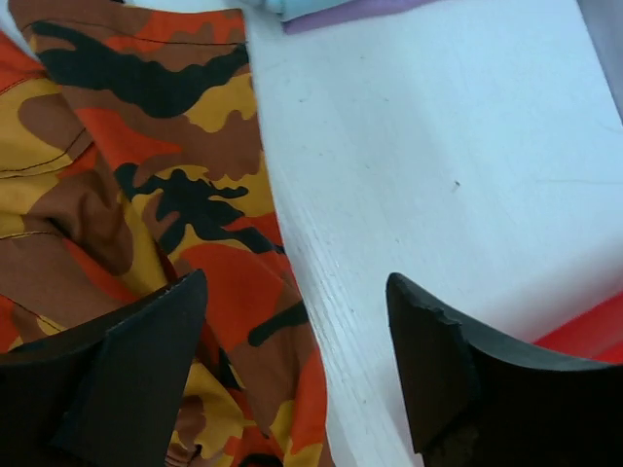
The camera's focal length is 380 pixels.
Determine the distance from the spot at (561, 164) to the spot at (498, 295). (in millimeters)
126 millimeters

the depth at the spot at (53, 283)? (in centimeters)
22.3 centimeters

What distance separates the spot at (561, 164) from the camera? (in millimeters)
325 millimeters

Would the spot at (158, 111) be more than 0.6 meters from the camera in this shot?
no

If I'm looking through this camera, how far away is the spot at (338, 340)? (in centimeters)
29.4 centimeters

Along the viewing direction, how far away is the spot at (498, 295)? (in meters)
0.316 meters

